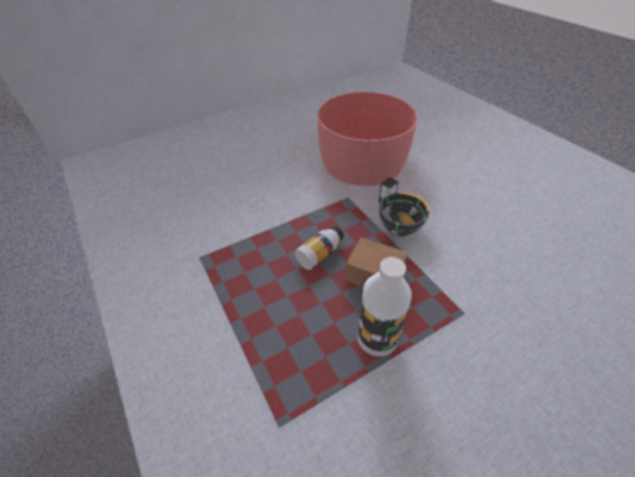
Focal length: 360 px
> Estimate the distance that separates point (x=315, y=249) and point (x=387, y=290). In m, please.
approx. 0.22 m
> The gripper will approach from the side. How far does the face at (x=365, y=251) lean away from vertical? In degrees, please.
approx. 90°
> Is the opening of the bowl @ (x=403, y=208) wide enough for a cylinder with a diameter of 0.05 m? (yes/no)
yes
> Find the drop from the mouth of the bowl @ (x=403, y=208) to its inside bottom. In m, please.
approx. 0.04 m
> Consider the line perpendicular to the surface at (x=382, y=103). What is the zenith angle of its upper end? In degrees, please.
approx. 89°
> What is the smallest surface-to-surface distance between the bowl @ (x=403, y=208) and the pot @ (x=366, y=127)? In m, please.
approx. 0.08 m
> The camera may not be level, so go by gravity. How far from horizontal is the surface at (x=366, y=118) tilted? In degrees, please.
approx. 85°
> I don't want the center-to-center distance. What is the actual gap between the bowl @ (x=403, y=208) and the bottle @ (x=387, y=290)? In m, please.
approx. 0.17 m
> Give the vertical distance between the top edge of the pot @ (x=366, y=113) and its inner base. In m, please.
approx. 0.12 m
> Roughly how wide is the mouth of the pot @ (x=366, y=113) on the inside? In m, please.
approx. 0.22 m
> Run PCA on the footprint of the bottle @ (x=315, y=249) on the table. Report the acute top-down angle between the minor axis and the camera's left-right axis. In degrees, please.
approx. 45°
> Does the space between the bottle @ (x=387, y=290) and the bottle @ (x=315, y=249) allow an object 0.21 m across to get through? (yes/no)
no
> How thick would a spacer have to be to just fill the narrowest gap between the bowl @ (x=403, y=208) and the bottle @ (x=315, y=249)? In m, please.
approx. 0.08 m
